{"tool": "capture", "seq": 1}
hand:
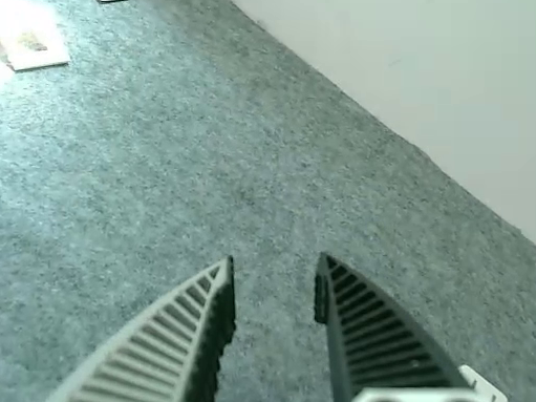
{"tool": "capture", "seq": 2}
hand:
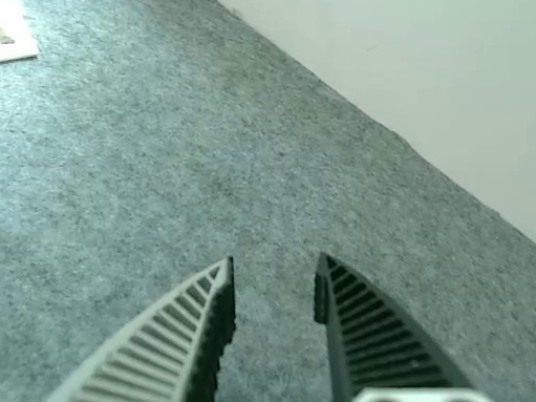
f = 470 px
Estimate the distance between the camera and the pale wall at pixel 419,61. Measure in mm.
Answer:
approximately 393 mm
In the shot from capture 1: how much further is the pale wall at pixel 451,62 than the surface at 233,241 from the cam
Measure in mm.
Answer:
approximately 105 mm
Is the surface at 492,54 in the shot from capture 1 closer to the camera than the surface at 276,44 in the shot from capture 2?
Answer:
yes
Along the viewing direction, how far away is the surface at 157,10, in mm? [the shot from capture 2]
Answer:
approximately 409 mm
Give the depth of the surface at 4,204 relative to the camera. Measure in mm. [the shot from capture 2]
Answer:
approximately 237 mm
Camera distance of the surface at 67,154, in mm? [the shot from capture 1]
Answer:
approximately 271 mm
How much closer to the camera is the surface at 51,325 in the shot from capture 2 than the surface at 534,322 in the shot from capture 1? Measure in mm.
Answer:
133 mm
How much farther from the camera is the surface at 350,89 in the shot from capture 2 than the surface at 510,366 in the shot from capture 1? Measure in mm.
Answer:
133 mm
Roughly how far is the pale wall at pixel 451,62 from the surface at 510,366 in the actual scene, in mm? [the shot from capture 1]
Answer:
approximately 235 mm
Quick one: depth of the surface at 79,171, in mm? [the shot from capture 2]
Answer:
approximately 268 mm
